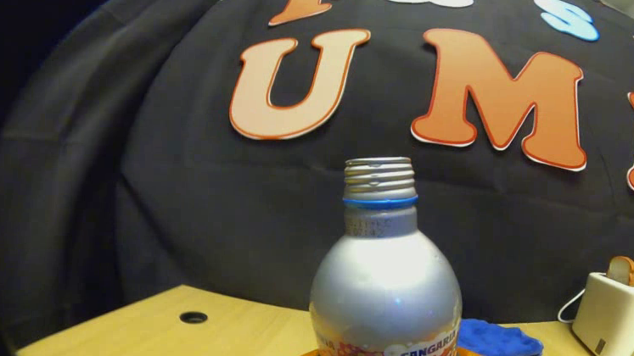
<question>Is the silver bottle near column 384, row 305 more distant from the camera than 3 cm?
A: No
B: Yes</question>
<answer>B</answer>
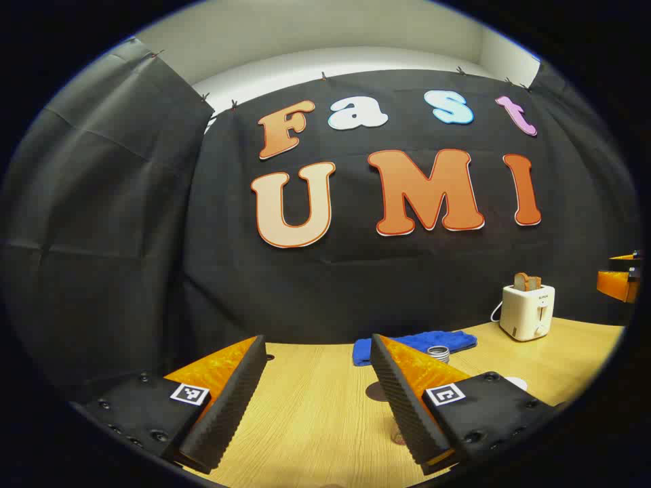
<question>Is point column 137, row 195 more distant from the camera than 20 cm?
A: Yes
B: No</question>
<answer>A</answer>
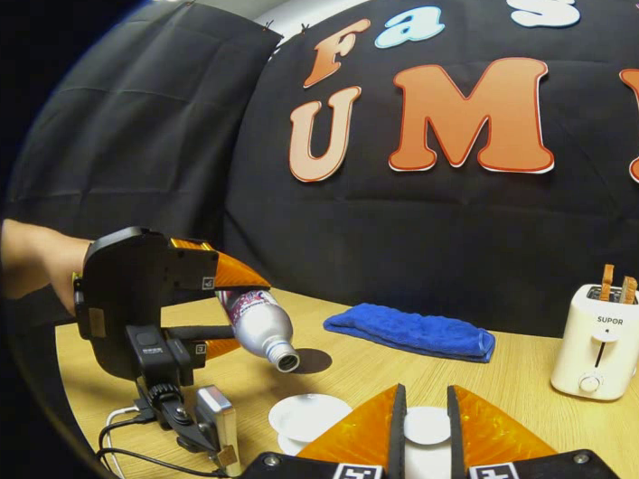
<question>Is point column 210, row 132 more distant from the camera than 200 cm?
A: No
B: Yes</question>
<answer>A</answer>
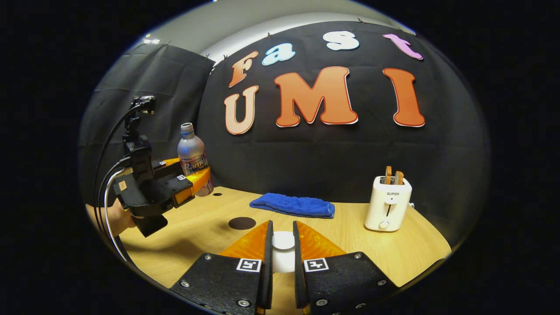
<question>Is the folded blue cloth near column 292, row 206 more distant from the camera than 26 cm?
A: No
B: Yes</question>
<answer>B</answer>
